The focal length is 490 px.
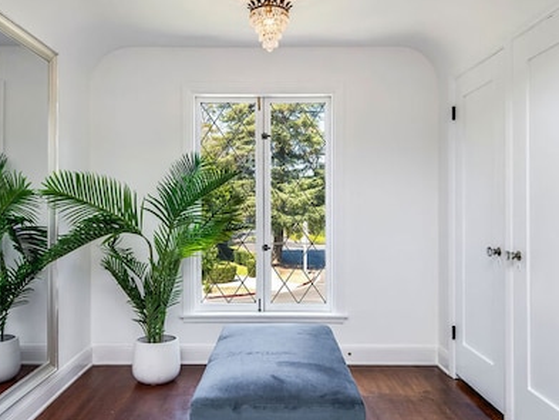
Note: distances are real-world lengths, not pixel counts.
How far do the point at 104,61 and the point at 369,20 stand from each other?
197 centimetres

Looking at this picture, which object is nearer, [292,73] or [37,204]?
[37,204]

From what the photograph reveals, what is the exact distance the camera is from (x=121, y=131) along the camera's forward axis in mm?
3705

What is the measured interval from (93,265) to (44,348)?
909 mm

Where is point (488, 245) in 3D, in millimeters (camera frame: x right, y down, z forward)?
(1239, 215, 2989)

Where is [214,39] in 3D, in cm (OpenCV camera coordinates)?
(-47, -122, 352)

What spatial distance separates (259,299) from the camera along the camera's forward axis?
381 centimetres

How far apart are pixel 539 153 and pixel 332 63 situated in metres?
1.78

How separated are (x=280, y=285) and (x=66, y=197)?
1758 mm

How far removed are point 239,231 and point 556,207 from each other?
2169mm

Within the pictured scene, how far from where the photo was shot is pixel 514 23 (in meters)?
2.69

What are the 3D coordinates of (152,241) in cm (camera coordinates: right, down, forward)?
(-98, 24, 371)

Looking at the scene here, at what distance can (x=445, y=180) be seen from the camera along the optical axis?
11.9 feet

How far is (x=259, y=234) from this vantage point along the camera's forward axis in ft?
12.5

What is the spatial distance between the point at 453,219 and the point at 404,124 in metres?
0.83

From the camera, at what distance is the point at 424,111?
151 inches

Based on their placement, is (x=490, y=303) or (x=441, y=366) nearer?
(x=490, y=303)

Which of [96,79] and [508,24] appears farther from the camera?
[96,79]

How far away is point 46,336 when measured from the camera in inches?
113

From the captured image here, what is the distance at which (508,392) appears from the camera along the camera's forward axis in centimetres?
271

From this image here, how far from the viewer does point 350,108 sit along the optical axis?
379 centimetres
